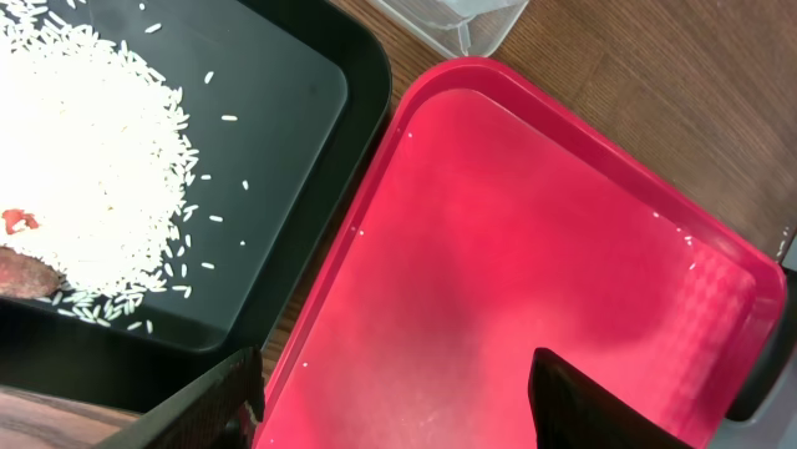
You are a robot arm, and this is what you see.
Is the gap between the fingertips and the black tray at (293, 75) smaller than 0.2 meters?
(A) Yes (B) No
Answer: A
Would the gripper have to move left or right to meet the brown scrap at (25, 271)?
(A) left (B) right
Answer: A
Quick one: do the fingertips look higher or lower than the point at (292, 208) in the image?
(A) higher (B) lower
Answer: B
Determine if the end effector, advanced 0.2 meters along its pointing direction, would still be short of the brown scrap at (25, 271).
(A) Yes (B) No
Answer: B
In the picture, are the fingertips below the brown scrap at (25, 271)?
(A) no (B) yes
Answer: B
